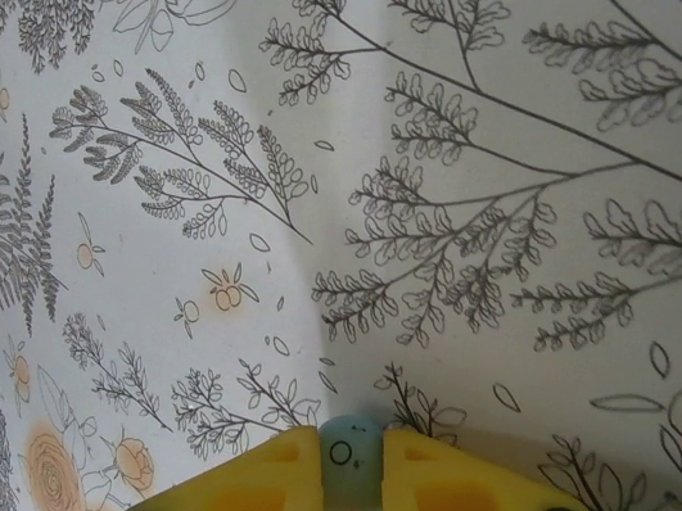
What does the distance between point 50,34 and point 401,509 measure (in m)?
0.173

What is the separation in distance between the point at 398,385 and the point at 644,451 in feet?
0.135

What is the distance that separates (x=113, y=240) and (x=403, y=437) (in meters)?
0.106

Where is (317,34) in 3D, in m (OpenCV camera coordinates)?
(-0.005, -0.044, 0.101)

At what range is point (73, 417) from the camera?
16.9 cm

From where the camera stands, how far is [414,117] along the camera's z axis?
0.296ft

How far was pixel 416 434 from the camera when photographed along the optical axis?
0.279ft

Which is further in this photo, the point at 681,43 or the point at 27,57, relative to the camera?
the point at 27,57

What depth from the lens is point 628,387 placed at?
7.3 centimetres

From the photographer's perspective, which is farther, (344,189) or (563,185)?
(344,189)

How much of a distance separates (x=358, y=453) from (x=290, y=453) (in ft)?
0.049

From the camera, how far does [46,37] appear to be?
0.161 m

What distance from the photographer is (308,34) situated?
102 millimetres

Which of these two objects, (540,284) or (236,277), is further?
(236,277)

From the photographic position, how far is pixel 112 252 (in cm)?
14.8

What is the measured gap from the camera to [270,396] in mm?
115

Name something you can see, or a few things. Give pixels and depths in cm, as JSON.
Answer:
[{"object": "fern-printed tablecloth", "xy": [509, 150], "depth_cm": 8.1}]

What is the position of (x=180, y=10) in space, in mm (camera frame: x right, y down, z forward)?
(-40, -60, 124)
